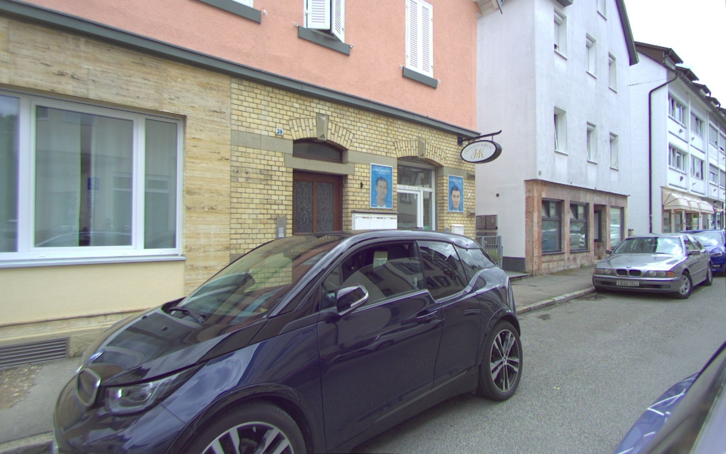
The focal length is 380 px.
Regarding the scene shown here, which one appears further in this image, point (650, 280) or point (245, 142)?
point (650, 280)

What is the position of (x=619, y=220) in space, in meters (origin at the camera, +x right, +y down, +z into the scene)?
(11.45, -0.12, 16.46)

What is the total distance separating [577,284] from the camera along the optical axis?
995 cm

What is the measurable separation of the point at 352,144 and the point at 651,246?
907cm

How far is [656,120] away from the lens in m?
20.2

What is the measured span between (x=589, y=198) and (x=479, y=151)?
7.81 m

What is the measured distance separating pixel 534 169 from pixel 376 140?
638cm

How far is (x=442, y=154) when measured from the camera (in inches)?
353

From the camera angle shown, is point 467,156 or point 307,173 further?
point 467,156

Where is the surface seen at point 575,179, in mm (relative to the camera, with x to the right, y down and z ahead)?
(7593, -1449, 13122)

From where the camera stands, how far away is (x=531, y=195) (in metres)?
11.7

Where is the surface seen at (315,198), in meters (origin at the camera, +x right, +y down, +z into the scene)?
(-0.79, -0.44, 7.00)

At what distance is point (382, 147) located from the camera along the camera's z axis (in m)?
7.75

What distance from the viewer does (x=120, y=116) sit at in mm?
5155

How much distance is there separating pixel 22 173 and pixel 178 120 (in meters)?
1.94

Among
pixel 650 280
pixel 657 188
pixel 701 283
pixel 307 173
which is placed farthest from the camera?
pixel 657 188

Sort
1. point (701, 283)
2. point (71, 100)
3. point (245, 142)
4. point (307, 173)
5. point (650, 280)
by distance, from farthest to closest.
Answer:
1. point (701, 283)
2. point (650, 280)
3. point (307, 173)
4. point (245, 142)
5. point (71, 100)

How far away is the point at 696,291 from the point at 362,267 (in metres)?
9.05

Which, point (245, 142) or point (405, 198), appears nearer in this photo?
point (245, 142)

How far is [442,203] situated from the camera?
29.6 ft

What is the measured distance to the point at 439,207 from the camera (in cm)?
911

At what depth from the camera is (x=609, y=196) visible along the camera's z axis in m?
15.4

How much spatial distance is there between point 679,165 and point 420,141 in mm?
21269
